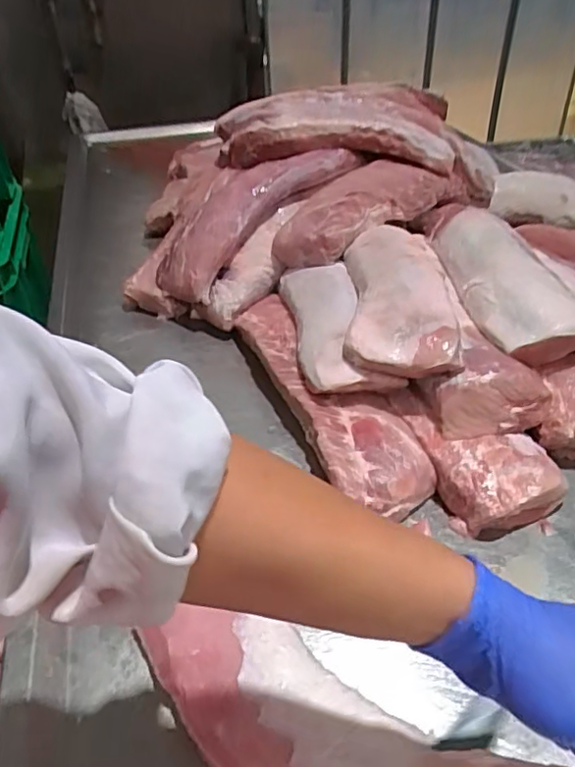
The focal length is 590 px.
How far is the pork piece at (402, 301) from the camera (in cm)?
80.0
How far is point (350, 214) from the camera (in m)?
0.972
